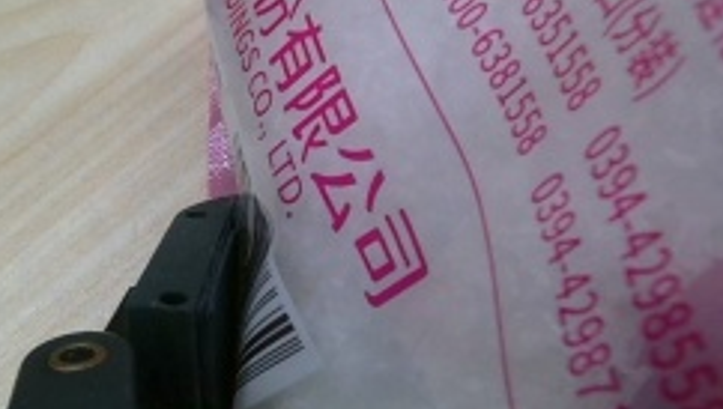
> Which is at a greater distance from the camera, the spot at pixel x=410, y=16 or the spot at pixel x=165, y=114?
the spot at pixel x=165, y=114
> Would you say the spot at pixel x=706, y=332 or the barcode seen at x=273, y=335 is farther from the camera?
the barcode seen at x=273, y=335
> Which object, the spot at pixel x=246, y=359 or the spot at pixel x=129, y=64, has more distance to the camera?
the spot at pixel x=129, y=64
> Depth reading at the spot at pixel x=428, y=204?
0.065 m
